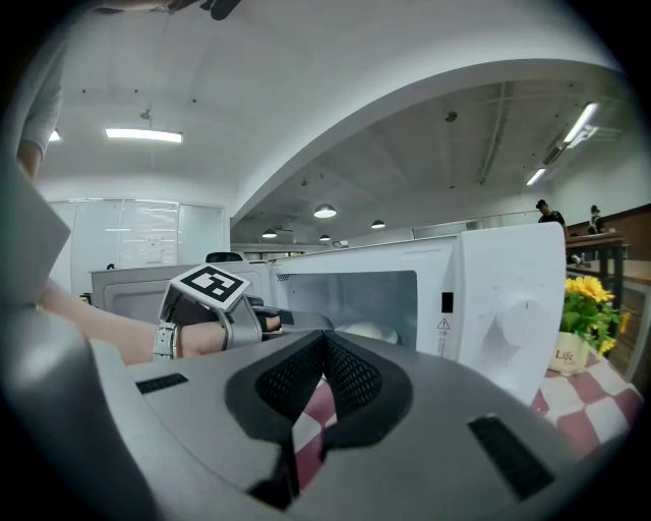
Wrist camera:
(1) the depth at point (x=362, y=228) in centimetres?
Solution: 541.9
(2) From where the camera sits, does point (x=358, y=339) lie nearer than point (x=383, y=220)? Reply YES or NO.
Solution: YES
(3) Where along the depth axis is point (x=298, y=181), counting from the camera in centimetres?
Solution: 327.5
(4) How far from the camera would you say point (x=458, y=268) is in centimetres?
Solution: 11.5
(5) Is point (x=333, y=126) in front of point (x=329, y=306), as seen from the camera? Reply YES or NO.
Solution: NO
